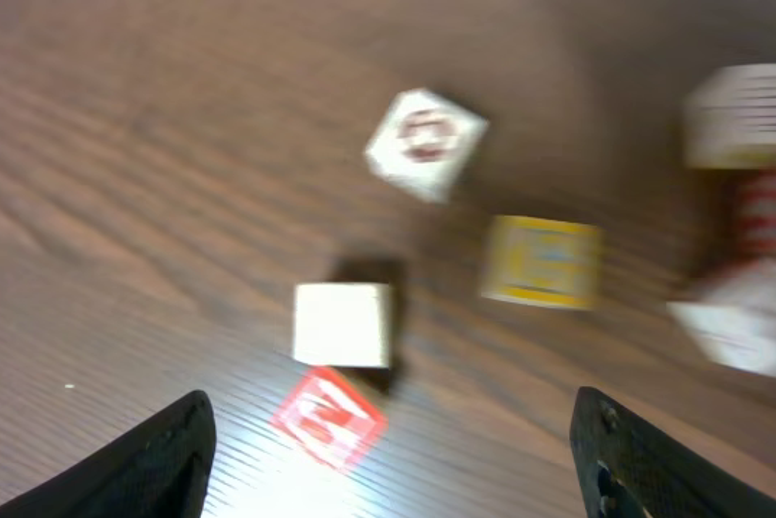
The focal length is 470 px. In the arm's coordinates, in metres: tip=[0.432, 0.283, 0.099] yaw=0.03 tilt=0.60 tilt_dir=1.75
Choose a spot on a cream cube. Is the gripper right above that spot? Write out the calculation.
Cream cube: pixel (762, 316)
Spot straight below the gripper: (410, 380)
Gap right in the picture ≈ 0.124 m
Gap up in the picture ≈ 0.026 m
Picture right, in the arm's axes = (cos(yaw), sin(yaw)) = (cos(0.03), sin(0.03)) = (1.000, 0.030)
Picture up, in the arm's axes = (-sin(yaw), cos(yaw)) = (-0.030, 1.000)
Move = gap right × picture right + gap up × picture up = 0.124 × (1.000, 0.030) + 0.026 × (-0.030, 1.000) = (0.123, 0.030) m
New position = tip + move = (0.432, 0.283) + (0.123, 0.030) = (0.555, 0.313) m
Distance to move = √(0.123² + 0.030²) = 0.127 m
Lined up (within 0.02 m)? 0.127 ≥ 0.02, so no
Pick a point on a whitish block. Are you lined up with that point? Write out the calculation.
Whitish block: pixel (428, 132)
Spot straight below the gripper: (410, 380)
Gap right in the picture ≈ 0.009 m
Gap up in the picture ≈ 0.096 m
Picture right, in the arm's axes = (cos(yaw), sin(yaw)) = (cos(0.03), sin(0.03)) = (1.000, 0.030)
Picture up, in the arm's axes = (-sin(yaw), cos(yaw)) = (-0.030, 1.000)
Move = gap right × picture right + gap up × picture up = 0.009 × (1.000, 0.030) + 0.096 × (-0.030, 1.000) = (0.006, 0.096) m
New position = tip + move = (0.432, 0.283) + (0.006, 0.096) = (0.438, 0.379) m
Distance to move = √(0.006² + 0.096²) = 0.096 m
Lined up (within 0.02 m)? 0.096 ≥ 0.02, so no
